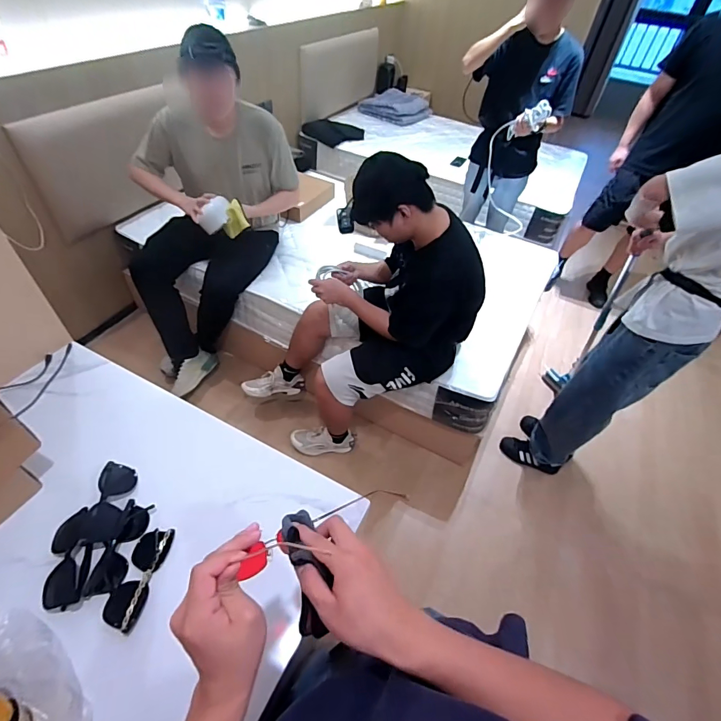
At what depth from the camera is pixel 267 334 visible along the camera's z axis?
185.1 cm

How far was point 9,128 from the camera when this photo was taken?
4.733 feet

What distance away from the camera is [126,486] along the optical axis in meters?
0.695

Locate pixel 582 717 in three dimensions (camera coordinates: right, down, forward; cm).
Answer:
(18.9, 30.5, 33.8)

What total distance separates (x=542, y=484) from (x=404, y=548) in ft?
2.282

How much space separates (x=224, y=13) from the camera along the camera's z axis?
2.107 meters

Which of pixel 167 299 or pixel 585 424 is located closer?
pixel 585 424

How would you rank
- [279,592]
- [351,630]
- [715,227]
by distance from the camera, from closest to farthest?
[351,630] → [279,592] → [715,227]

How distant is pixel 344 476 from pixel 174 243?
4.305 ft

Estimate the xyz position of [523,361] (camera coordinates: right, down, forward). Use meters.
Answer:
(0.932, 0.008, 2.256)

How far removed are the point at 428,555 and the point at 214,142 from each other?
1789 millimetres

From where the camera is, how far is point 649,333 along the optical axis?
1133 millimetres

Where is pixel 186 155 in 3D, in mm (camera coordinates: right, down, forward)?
(-722, -851, 1641)

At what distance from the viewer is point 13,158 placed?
1489 millimetres

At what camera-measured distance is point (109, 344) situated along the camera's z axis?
2.061 meters

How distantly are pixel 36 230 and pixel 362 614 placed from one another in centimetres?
200.0

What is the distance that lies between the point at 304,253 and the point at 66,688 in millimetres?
1692

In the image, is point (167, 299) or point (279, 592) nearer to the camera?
point (279, 592)

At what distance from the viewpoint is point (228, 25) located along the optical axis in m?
2.180

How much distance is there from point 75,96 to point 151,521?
1805 millimetres

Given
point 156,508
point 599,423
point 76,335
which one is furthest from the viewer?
point 76,335

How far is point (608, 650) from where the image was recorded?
1323 mm
